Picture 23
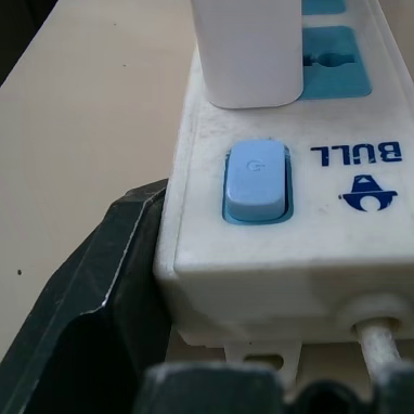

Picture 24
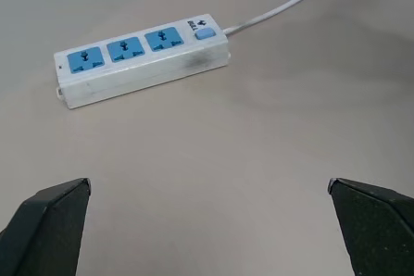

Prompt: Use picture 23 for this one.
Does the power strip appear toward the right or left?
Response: right

